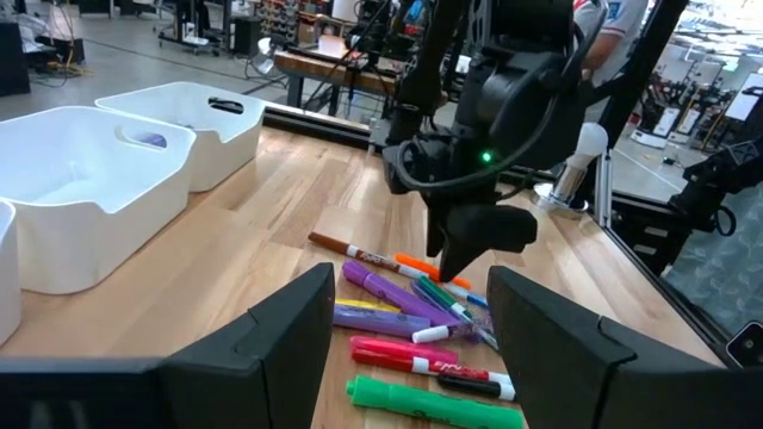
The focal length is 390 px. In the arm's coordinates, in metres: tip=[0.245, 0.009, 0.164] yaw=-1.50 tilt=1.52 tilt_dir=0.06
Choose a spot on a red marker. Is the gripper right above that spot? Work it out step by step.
Red marker: at (417, 365)
Spot straight below the gripper: below the image
Gap right in the image ≈ 0.047 m
Gap up in the image ≈ 0.129 m
Image right, in the arm's axes = (cos(yaw), sin(yaw)) = (cos(-1.50), sin(-1.50)) = (0.071, -0.997)
Image up, in the arm's axes = (-sin(yaw), cos(yaw)) = (0.997, 0.071)
Move = gap right * image right + gap up * image up = 0.047 * (0.071, -0.997) + 0.129 * (0.997, 0.071) = (0.132, -0.038) m
Target = tip + move = (0.245, 0.009) + (0.132, -0.038) = (0.377, -0.029) m
Distance to move = sqrt(0.132^2 + (-0.038)^2) = 0.137 m
Lined up (within 0.02 m)? 0.137 >= 0.02, so no
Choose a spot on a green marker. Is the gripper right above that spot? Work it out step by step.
Green marker: at (438, 411)
Spot straight below the gripper: below the image
Gap right in the image ≈ 0.059 m
Gap up in the image ≈ 0.090 m
Image right, in the arm's axes = (cos(yaw), sin(yaw)) = (cos(-1.50), sin(-1.50)) = (0.071, -0.997)
Image up, in the arm's axes = (-sin(yaw), cos(yaw)) = (0.997, 0.071)
Move = gap right * image right + gap up * image up = 0.059 * (0.071, -0.997) + 0.090 * (0.997, 0.071) = (0.094, -0.052) m
Target = tip + move = (0.245, 0.009) + (0.094, -0.052) = (0.339, -0.043) m
Distance to move = sqrt(0.094^2 + (-0.052)^2) = 0.107 m
Lined up (within 0.02 m)? 0.107 >= 0.02, so no
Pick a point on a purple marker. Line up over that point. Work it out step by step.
Purple marker: at (372, 281)
Spot straight below the gripper: below the image
Gap right in the image ≈ 0.008 m
Gap up in the image ≈ 0.217 m
Image right, in the arm's axes = (cos(yaw), sin(yaw)) = (cos(-1.50), sin(-1.50)) = (0.071, -0.997)
Image up, in the arm's axes = (-sin(yaw), cos(yaw)) = (0.997, 0.071)
Move = gap right * image right + gap up * image up = 0.008 * (0.071, -0.997) + 0.217 * (0.997, 0.071) = (0.217, 0.007) m
Target = tip + move = (0.245, 0.009) + (0.217, 0.007) = (0.462, 0.016) m
Distance to move = sqrt(0.217^2 + 0.007^2) = 0.217 m
Already lined up (within 0.02 m)? 0.217 >= 0.02, so no
